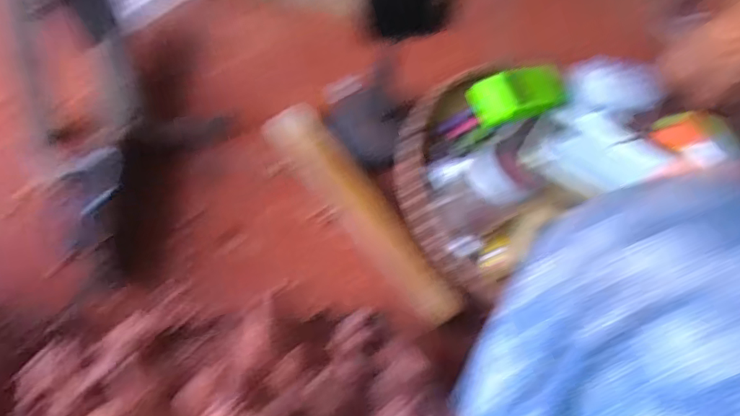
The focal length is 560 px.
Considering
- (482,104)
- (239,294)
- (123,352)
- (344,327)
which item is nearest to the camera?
(123,352)

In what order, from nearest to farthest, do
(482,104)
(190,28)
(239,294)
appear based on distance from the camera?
1. (239,294)
2. (482,104)
3. (190,28)

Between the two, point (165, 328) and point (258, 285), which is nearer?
point (165, 328)

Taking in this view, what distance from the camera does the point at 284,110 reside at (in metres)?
0.661

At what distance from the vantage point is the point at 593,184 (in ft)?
1.817

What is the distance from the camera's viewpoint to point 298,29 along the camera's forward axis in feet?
2.368

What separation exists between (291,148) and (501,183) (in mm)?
245

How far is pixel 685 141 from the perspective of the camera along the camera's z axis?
61.7 centimetres

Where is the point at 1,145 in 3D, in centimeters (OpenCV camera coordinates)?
(-40.3, -6.8, 60.7)

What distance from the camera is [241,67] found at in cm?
70.9

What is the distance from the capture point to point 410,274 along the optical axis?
1.856ft

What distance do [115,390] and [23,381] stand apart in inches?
2.42

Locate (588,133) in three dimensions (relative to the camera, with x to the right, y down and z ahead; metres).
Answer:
(0.231, -0.079, 0.591)

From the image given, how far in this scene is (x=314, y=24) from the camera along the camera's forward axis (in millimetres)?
719

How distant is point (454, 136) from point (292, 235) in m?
0.224

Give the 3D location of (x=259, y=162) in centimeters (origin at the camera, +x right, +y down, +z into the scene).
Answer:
(-12.7, -5.2, 63.8)

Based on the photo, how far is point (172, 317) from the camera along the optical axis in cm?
39.5

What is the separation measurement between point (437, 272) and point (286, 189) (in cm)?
19.2

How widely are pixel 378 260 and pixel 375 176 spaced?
99 millimetres

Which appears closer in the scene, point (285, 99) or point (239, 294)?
point (239, 294)

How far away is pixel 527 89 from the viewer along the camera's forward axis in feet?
2.188

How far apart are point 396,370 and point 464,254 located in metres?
0.235
